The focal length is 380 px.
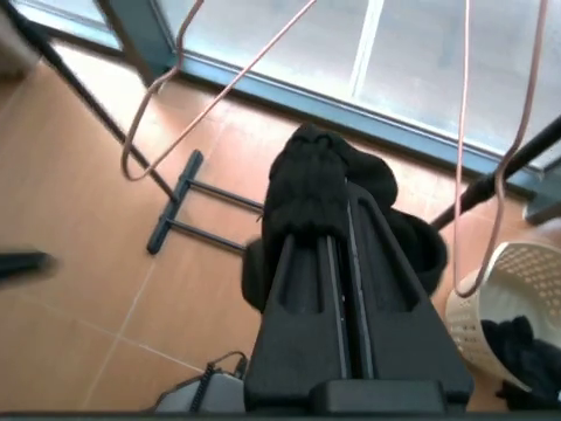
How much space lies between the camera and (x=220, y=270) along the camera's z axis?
1.30 metres

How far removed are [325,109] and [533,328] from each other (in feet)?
3.47

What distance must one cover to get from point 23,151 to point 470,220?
5.512 feet

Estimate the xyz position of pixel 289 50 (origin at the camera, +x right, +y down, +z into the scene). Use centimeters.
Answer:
(3.4, -56.8, 134.6)

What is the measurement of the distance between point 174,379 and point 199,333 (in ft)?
0.50

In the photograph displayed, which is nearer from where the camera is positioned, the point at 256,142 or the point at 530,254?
the point at 530,254

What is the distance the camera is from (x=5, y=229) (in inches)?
54.07

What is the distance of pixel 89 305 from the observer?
1283mm

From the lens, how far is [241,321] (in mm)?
1252

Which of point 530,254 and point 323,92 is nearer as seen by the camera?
point 530,254

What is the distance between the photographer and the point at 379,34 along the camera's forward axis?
1126 mm

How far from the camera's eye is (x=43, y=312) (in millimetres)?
1280

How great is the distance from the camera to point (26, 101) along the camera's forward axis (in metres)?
1.54

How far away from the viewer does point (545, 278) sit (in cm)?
112.1

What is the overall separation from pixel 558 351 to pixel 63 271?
154.8 centimetres

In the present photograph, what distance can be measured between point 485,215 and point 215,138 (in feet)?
3.46

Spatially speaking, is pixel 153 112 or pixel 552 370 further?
pixel 153 112

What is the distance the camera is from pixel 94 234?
4.459 ft

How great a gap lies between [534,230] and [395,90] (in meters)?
0.73

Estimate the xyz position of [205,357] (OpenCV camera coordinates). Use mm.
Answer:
(-238, 469, 1222)

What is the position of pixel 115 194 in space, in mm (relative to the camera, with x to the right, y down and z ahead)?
(-593, -57, 1403)
